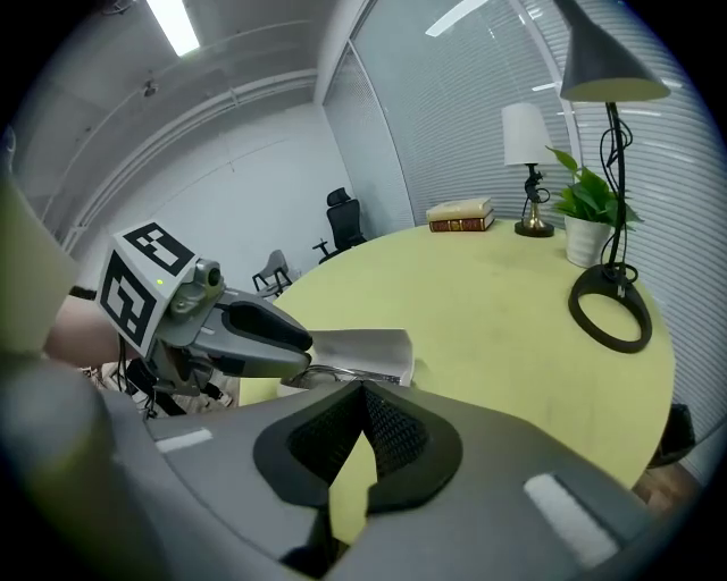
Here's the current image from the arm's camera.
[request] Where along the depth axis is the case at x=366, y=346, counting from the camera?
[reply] 196 mm
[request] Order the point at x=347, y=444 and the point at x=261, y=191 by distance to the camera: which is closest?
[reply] the point at x=347, y=444
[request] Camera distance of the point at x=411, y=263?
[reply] 447 mm
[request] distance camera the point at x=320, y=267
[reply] 711 mm
